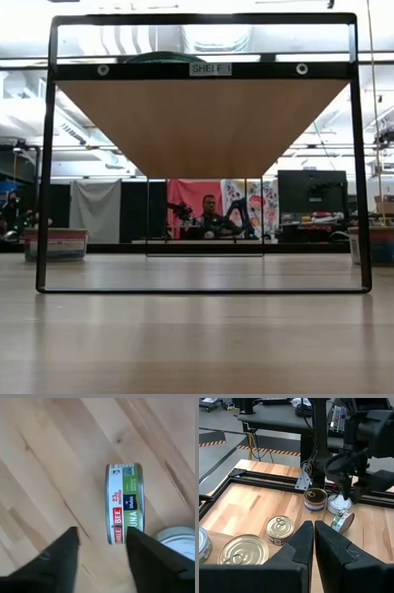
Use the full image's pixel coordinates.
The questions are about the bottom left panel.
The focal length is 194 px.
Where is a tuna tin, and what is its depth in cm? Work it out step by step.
Location: (125, 502)
Edge pixels: (105, 504), (143, 502)
Size in pixels = sqrt((143 - 105)**2 + (504 - 502)**2) = 38 px
Real size ~ 3.3 cm
Depth = focal length * real size / size in pixels = 194 * 3.3 / 38 = 16.8 cm
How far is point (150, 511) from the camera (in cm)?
25.0
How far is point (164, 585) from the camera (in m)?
0.066
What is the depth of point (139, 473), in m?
0.175
